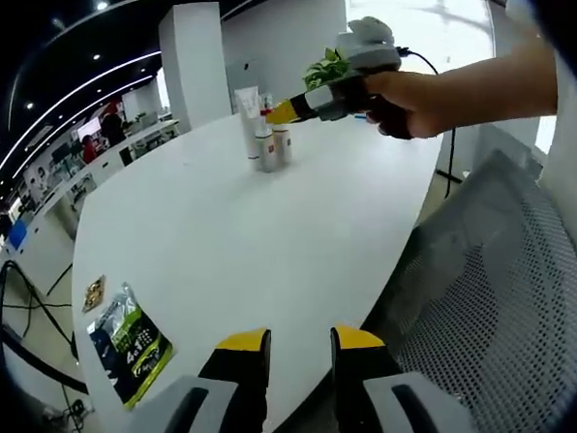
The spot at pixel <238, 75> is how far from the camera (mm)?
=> 2895 millimeters
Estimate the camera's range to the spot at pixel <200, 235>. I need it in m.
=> 0.298 meters
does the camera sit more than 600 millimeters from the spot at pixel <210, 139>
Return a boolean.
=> true
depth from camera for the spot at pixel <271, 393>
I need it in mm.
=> 127 millimeters
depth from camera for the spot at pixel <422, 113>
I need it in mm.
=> 161 millimeters
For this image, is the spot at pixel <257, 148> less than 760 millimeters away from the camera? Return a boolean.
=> true
